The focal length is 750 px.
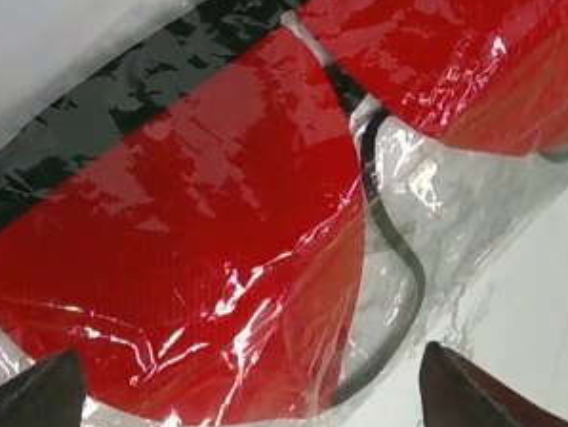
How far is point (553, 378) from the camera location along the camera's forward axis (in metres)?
0.355

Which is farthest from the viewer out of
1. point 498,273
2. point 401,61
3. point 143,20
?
point 498,273

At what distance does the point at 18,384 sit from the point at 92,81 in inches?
4.27

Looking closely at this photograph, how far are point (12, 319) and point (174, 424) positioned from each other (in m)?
0.071

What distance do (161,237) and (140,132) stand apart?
0.097 ft

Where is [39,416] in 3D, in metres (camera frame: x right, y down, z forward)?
(-0.039, 0.033, 0.116)

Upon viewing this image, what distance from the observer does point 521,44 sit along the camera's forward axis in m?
0.243

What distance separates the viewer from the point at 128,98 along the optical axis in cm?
20.8

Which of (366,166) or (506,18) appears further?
(366,166)

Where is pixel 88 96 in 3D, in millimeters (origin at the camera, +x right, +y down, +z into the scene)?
(-53, -32, 205)

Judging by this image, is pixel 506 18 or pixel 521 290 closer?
pixel 506 18

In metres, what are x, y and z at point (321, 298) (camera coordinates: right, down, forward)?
(0.012, 0.028, 0.245)

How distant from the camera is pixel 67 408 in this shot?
0.137 metres

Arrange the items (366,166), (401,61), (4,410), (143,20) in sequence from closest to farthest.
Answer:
(4,410)
(143,20)
(401,61)
(366,166)

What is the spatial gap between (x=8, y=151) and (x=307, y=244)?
89 millimetres

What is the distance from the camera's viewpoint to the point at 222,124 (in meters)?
0.217

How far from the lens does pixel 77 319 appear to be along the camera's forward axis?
0.678ft

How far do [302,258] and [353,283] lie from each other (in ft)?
0.137

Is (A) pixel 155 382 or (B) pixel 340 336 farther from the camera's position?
(B) pixel 340 336

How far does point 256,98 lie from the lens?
22.1 cm

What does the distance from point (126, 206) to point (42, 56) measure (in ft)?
0.149

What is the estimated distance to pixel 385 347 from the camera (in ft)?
0.959

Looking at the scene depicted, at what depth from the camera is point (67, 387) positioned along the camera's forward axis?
0.453 ft
